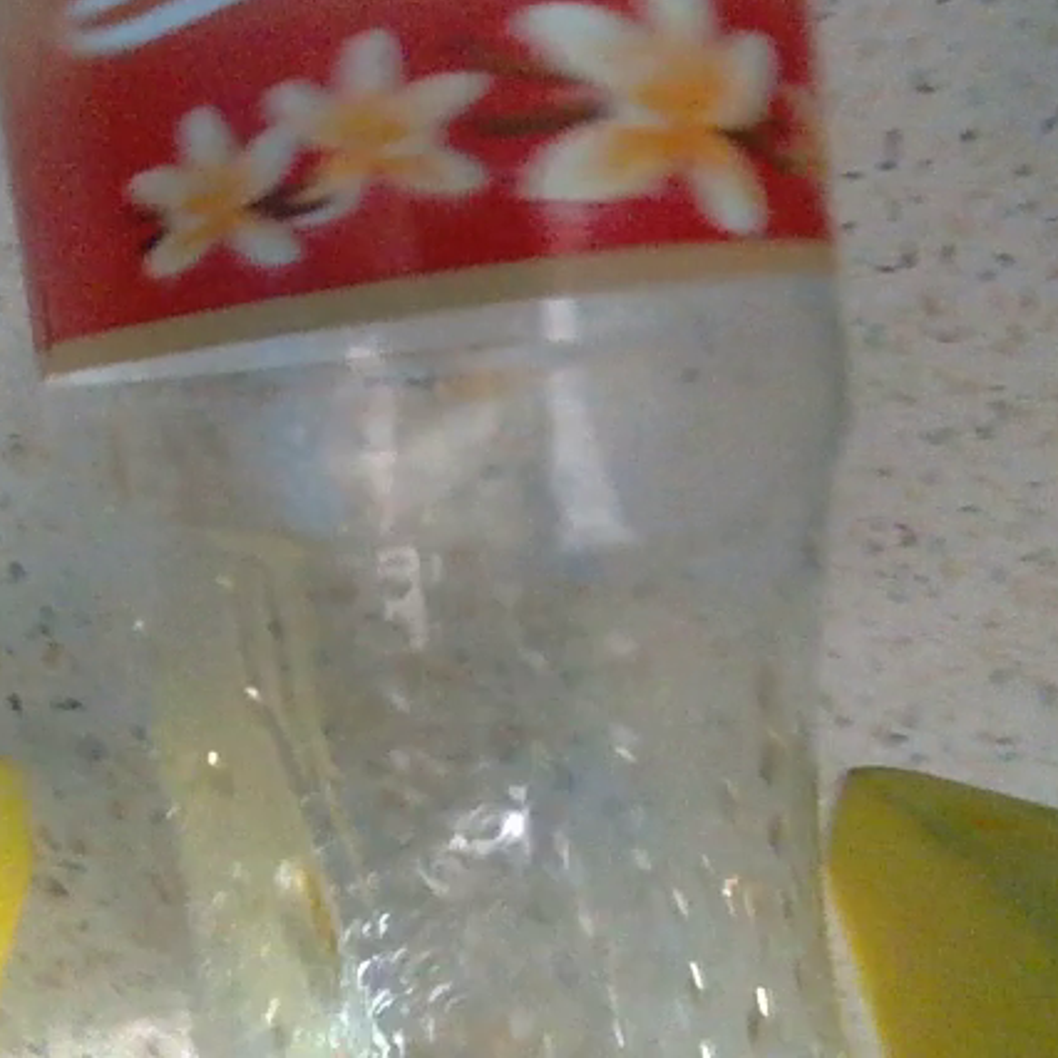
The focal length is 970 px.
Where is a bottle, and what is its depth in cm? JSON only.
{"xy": [490, 741], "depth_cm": 11.8}
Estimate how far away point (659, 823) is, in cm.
12.4
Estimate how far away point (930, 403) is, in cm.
13.1
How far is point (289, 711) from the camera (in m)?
0.11
